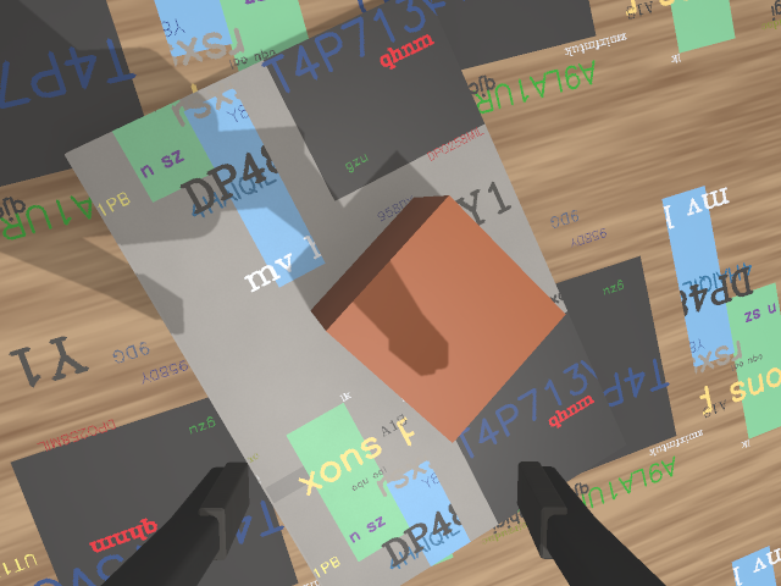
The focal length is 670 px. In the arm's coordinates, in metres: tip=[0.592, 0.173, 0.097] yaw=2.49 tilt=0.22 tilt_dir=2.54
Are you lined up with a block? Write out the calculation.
Block: at (438, 313)
Where the gripper would land: (330, 387)
Offset right in the image ≈ 0.031 m
Offset up in the image ≈ 0.036 m
Image right, in the arm's axes = (cos(yaw), sin(yaw)) = (cos(2.49), sin(2.49)) = (-0.795, 0.606)
Image up, in the arm's axes = (-sin(yaw), cos(yaw)) = (-0.606, -0.795)
Move = offset right × image right + offset up × image up = 0.031 × (-0.795, 0.606) + 0.036 × (-0.606, -0.795) = (-0.046, -0.010) m
Goal = tip + move = (0.592, 0.173) + (-0.046, -0.010) = (0.546, 0.163) m
Distance to move = √((-0.046)² + (-0.010)²) = 0.047 m
Lined up (within 0.02 m)? 0.047 ≥ 0.02, so no
